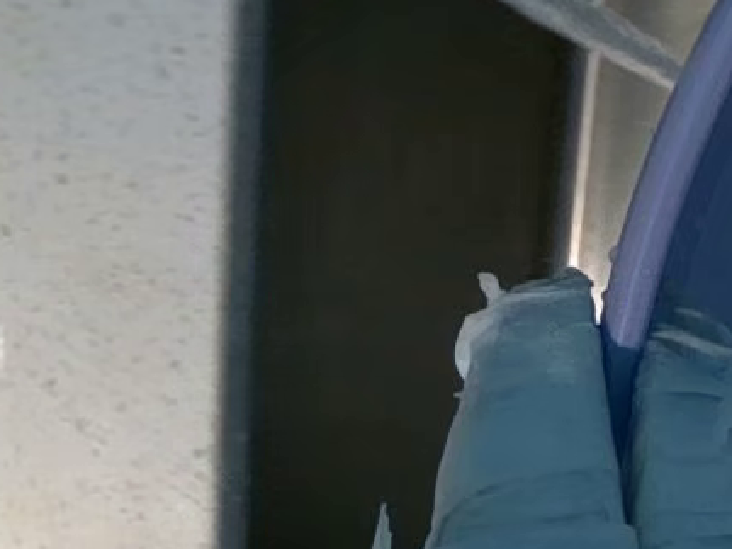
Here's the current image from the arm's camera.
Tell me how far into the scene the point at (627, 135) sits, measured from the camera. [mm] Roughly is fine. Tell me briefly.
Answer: The camera is 522 millimetres from the point at (627, 135).
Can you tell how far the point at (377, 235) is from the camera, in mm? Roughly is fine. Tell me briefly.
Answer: 422 millimetres.
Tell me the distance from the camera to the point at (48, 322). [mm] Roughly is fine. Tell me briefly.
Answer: Roughly 412 millimetres from the viewpoint.
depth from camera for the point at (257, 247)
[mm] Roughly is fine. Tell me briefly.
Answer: About 371 millimetres.
